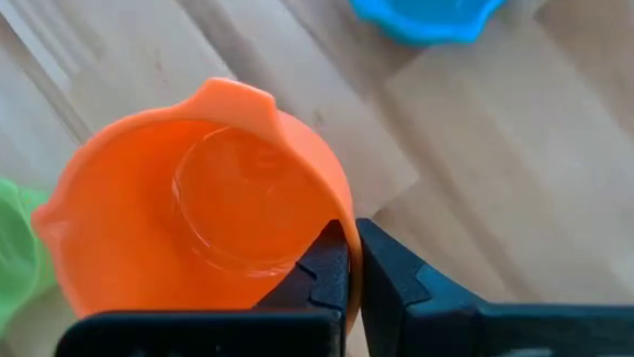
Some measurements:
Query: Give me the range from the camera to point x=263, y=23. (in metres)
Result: 0.188 m
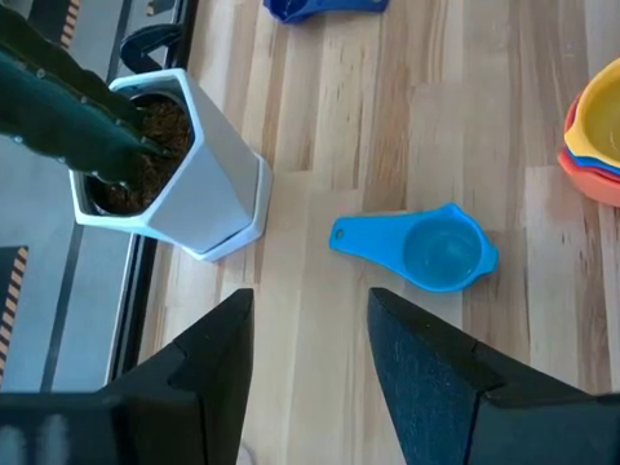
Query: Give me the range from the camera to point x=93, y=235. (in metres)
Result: 1.774 m
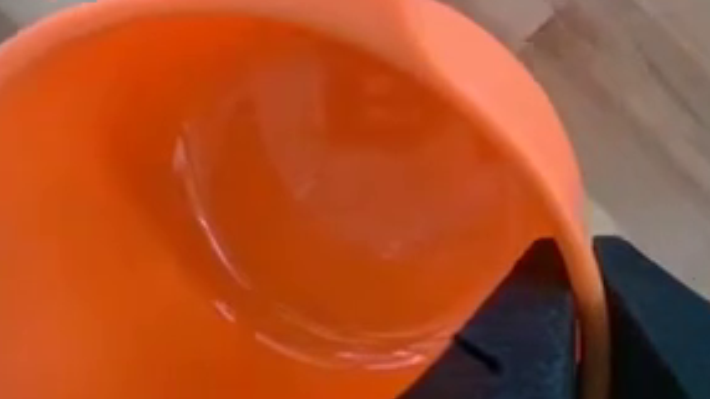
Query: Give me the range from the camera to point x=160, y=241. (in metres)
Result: 0.137 m
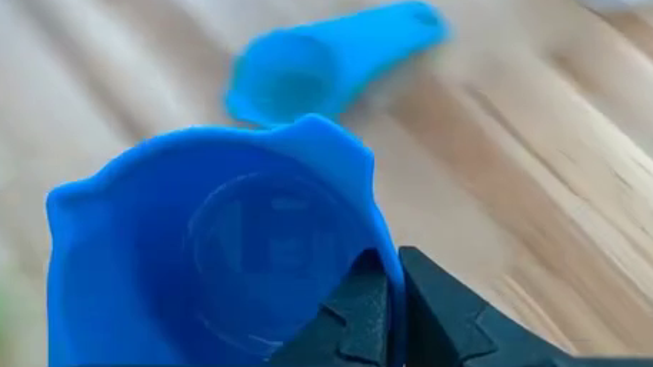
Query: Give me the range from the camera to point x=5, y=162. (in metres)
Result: 0.315 m
